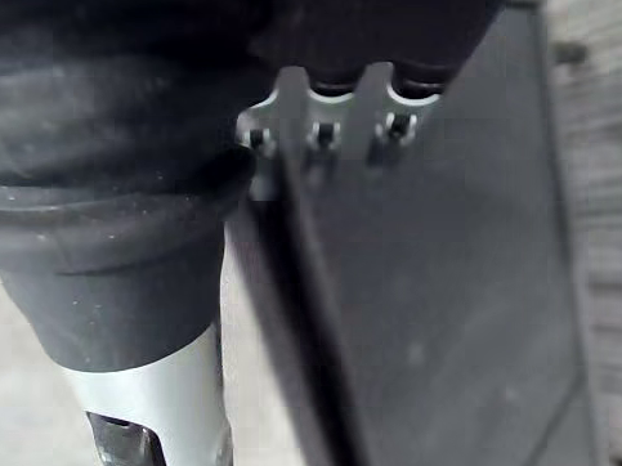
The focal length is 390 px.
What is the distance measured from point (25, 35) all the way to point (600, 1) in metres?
0.672

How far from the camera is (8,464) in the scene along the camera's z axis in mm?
267

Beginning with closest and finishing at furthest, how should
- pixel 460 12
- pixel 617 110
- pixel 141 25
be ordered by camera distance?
pixel 141 25
pixel 460 12
pixel 617 110

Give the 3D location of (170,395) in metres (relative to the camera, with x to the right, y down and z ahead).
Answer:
(-0.024, 0.028, 0.066)

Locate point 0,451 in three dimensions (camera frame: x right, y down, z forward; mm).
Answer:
(-224, 158, 268)

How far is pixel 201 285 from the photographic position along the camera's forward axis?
6.5 centimetres

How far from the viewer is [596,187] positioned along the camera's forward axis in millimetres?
581

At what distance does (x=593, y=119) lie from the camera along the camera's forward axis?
558 mm

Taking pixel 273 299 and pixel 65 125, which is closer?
pixel 65 125

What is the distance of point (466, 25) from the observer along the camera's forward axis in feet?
0.255

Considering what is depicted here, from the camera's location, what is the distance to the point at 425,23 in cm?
7.5

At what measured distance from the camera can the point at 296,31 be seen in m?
0.068

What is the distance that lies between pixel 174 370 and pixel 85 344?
0.015 metres

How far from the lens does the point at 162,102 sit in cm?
4.6

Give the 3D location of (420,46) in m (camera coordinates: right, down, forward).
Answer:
(0.022, -0.038, 0.082)

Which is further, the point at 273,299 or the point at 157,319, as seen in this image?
the point at 273,299

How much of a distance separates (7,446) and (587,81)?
2.450ft

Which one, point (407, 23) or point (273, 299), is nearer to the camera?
point (407, 23)

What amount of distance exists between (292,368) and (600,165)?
58.2 centimetres

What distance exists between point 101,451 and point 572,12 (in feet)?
2.253

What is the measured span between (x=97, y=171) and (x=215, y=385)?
4.7 centimetres

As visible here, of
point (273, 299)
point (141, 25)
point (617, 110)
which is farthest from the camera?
point (617, 110)

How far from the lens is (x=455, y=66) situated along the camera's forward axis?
0.314 feet
